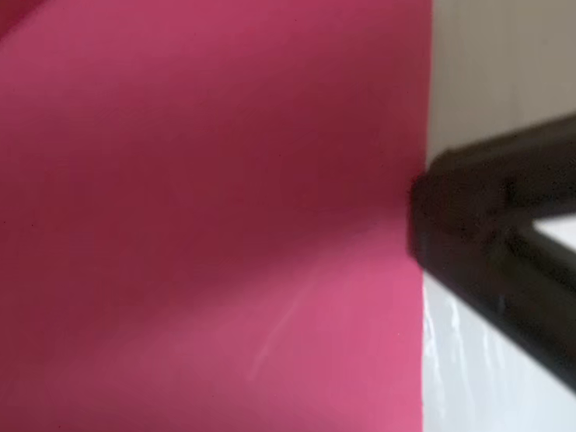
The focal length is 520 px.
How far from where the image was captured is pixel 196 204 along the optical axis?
0.071m

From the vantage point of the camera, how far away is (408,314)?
8.7 cm

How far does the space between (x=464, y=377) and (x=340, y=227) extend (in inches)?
1.62

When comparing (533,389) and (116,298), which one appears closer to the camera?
(116,298)

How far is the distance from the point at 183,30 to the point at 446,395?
0.072m

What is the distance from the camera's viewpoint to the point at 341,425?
8.6cm

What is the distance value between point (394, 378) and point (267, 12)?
2.27 inches

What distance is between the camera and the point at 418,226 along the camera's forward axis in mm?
85

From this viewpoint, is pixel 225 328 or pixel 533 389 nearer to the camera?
pixel 225 328

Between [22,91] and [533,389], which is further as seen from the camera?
[533,389]

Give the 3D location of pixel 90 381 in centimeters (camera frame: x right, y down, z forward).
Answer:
(-2.3, 2.0, 7.1)

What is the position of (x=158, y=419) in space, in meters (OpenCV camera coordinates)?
(-0.016, 0.026, 0.075)

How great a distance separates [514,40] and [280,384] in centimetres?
6.7

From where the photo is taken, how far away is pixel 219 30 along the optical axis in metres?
0.068

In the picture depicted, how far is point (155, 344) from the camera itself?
0.239ft

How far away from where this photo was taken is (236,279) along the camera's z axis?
7.5 centimetres

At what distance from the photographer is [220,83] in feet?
0.226

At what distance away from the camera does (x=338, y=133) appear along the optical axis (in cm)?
7.6

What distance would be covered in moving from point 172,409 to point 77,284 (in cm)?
2.0

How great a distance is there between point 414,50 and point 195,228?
1.60 inches

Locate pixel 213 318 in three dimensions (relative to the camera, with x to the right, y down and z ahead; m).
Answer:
(-0.009, 0.013, 0.075)
